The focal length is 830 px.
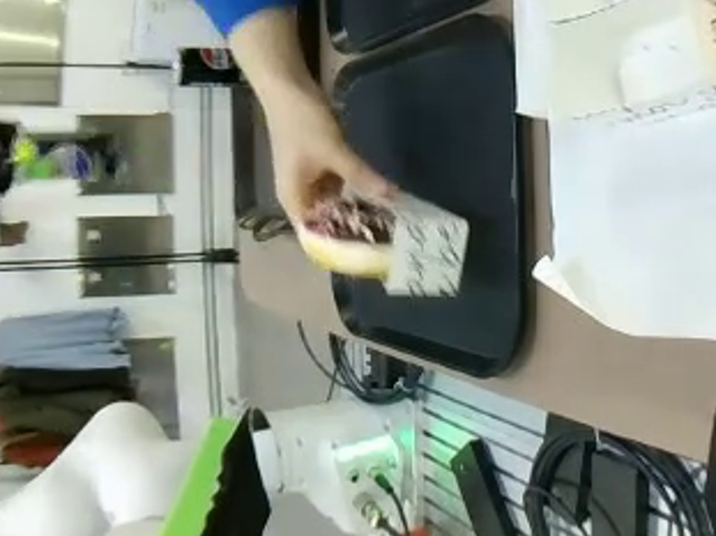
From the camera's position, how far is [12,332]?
377.5 centimetres

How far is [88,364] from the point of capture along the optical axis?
3.930 metres

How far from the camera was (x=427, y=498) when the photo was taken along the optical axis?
1033 millimetres

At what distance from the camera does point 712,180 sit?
38.0 centimetres

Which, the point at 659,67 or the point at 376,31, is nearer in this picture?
the point at 659,67

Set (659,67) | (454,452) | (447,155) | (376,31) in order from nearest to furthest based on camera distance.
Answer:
1. (659,67)
2. (447,155)
3. (376,31)
4. (454,452)

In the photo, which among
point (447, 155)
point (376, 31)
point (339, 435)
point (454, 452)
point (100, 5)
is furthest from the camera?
point (100, 5)

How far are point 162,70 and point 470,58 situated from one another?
362.3 centimetres

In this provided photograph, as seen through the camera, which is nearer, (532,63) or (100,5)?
(532,63)

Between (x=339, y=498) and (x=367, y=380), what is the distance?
0.160 m

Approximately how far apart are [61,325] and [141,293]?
0.432m

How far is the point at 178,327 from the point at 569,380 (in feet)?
12.270

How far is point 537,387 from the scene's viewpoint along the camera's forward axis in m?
0.552

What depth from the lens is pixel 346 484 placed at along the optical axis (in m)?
1.057

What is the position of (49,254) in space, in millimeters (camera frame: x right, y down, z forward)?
(-1485, -46, 3834)

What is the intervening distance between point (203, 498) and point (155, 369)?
4116 mm

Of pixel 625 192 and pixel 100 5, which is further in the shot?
pixel 100 5

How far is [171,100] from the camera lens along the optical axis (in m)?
4.000

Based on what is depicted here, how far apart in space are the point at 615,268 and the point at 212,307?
384.3 centimetres

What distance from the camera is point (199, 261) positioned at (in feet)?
13.515

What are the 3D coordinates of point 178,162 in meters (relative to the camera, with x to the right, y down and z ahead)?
(-0.894, -0.510, 4.046)

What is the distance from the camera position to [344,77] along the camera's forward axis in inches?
31.98

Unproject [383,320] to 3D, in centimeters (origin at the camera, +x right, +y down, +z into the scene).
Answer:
(2.3, 4.9, 77.4)
